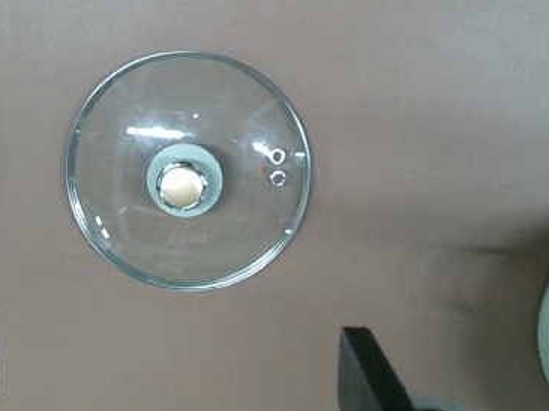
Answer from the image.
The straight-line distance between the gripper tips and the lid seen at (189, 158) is 379 mm.
